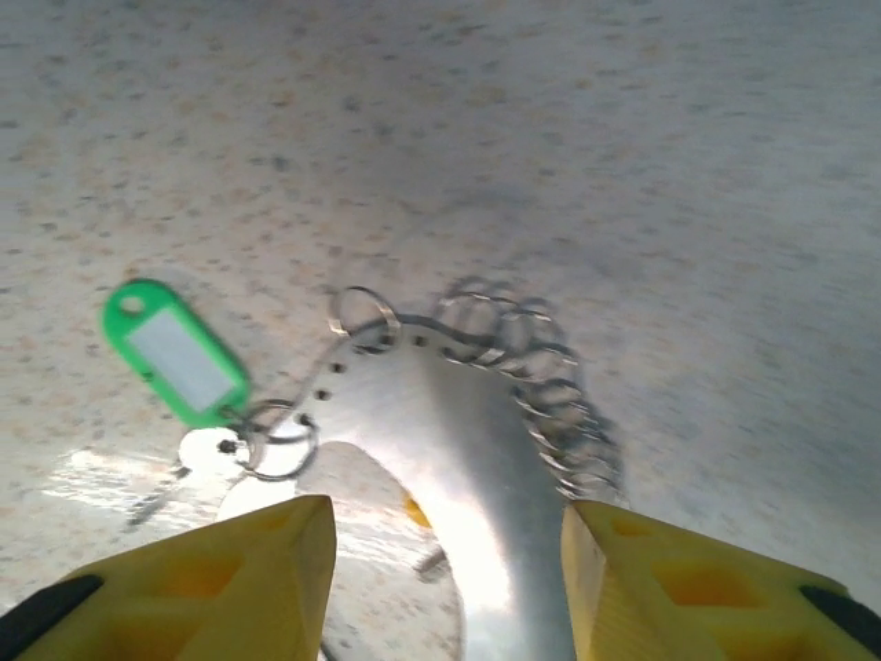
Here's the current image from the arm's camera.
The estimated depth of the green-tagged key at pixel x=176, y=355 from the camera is 15.5 centimetres.
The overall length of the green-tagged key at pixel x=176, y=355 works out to 5.0 centimetres.
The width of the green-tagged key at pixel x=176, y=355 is 2.3 centimetres.
